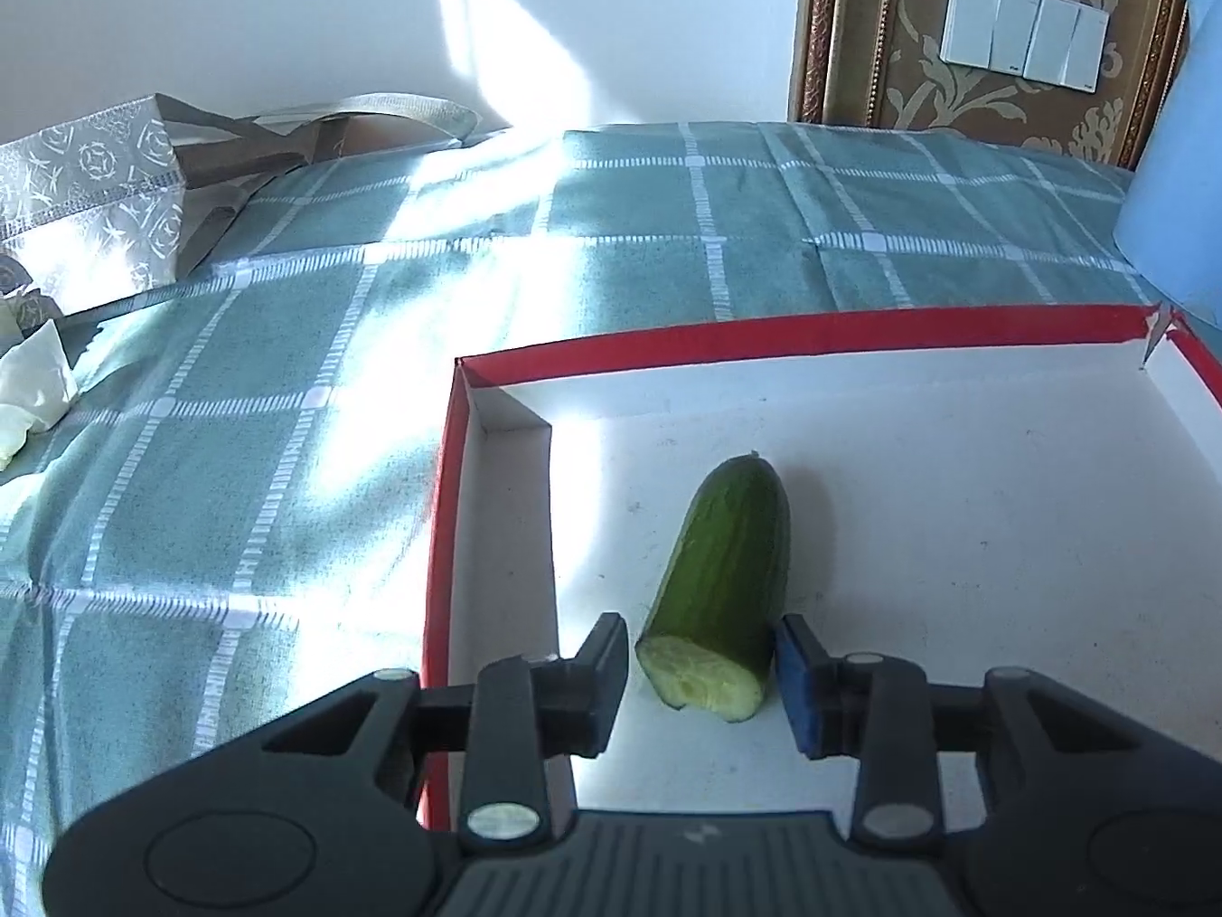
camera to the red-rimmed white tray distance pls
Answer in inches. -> 9 inches
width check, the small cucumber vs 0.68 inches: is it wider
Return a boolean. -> True
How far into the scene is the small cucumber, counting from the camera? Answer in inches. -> 6 inches
